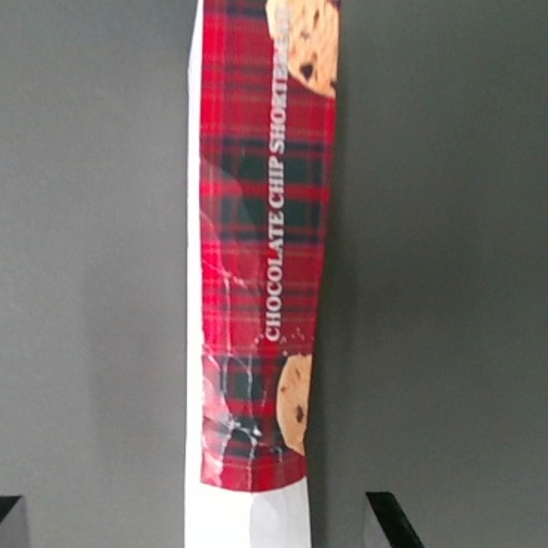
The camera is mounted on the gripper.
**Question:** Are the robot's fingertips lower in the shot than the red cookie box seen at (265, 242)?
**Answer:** Yes.

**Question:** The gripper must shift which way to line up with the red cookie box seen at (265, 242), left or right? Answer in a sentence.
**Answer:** From the hand's current position, the red cookie box seen at (265, 242) is to the right.

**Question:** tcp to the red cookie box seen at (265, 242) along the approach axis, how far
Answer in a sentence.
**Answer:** The red cookie box seen at (265, 242) lies ahead of the gripper tips, along the gripper axis, by 1.9 cm.

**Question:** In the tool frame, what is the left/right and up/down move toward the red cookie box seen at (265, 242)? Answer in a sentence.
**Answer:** To line the gripper up with the red cookie box seen at (265, 242) in its own frame, it should move 2.2 cm right and 7.0 cm up.

